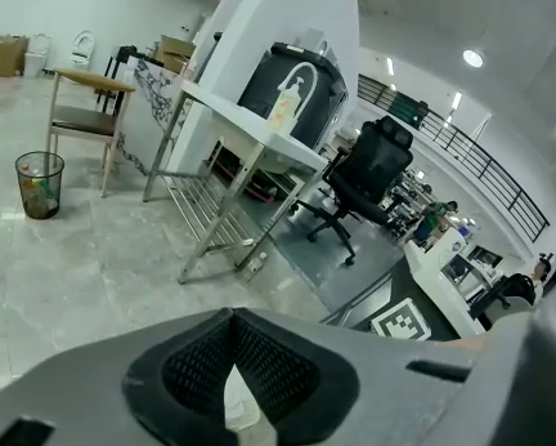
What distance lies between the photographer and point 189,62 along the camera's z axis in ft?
3.411

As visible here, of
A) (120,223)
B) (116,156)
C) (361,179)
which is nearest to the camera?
(120,223)

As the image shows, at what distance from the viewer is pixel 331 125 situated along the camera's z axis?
1487 millimetres

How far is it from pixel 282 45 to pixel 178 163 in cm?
112.1

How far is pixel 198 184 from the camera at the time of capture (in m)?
1.429

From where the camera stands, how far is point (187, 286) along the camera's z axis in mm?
874

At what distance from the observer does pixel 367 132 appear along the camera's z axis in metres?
1.614

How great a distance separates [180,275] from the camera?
838mm

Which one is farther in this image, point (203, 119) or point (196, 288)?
point (203, 119)

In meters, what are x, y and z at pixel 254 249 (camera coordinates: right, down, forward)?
(-0.136, 0.156, 1.133)

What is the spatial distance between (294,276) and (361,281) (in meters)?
0.700

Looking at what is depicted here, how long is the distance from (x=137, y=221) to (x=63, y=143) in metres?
1.062

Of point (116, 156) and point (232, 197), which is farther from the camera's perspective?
point (116, 156)

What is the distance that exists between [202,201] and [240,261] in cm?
58.7

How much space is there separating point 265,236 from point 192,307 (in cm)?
53.9

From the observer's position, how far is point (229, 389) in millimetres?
599

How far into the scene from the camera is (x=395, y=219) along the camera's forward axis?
541.8cm

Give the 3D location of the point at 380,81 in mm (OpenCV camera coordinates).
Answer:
(3614, -4502, 5459)

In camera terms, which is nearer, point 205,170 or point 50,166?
point 50,166

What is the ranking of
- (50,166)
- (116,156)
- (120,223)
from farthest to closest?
1. (116,156)
2. (120,223)
3. (50,166)

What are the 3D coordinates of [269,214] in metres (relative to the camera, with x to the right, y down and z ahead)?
(-0.056, -0.058, 1.351)

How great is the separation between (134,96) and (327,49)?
2652 mm

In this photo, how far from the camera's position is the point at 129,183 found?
111.1cm
